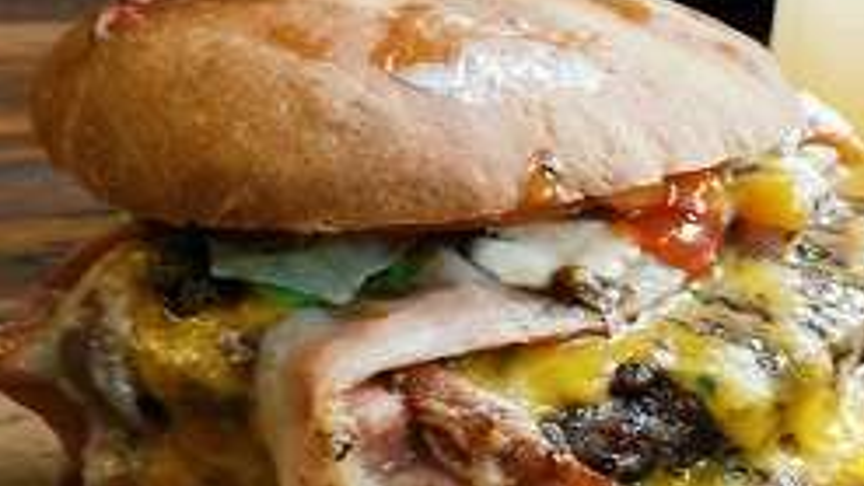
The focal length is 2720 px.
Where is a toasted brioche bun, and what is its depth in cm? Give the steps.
Pixel: (397, 99)
Edges: (33, 99), (788, 92)
Size in the image = √((788 − 33)² + (99 − 92)²) = 755 px
Physical size ≈ 10.4 cm
Distance from the camera = focal length × physical size / size in the image = 2720 × 10.4 / 755 = 37.5 cm
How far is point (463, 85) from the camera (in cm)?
37.0
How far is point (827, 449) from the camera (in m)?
0.393
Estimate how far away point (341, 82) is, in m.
0.367
